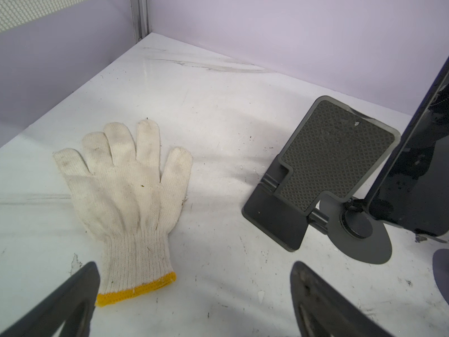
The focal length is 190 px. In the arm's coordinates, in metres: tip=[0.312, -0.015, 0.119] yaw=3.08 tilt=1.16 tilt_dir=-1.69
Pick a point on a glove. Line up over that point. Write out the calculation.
Glove: pixel (126, 204)
Spot straight below the gripper: (184, 298)
Error right in the picture ≈ -0.066 m
Error up in the picture ≈ 0.080 m
Picture right, in the arm's axes = (cos(yaw), sin(yaw)) = (cos(3.08), sin(3.08)) = (-0.998, 0.062)
Picture up, in the arm's axes = (-sin(yaw), cos(yaw)) = (-0.062, -0.998)
Move = error right * picture right + error up * picture up = -0.066 * (-0.998, 0.062) + 0.080 * (-0.062, -0.998) = (0.061, -0.084) m
New position = tip + move = (0.312, -0.015) + (0.061, -0.084) = (0.373, -0.099) m
Distance to move = sqrt(0.061^2 + (-0.084)^2) = 0.104 m
Lined up already (within 0.02 m)? 0.104 >= 0.02, so no
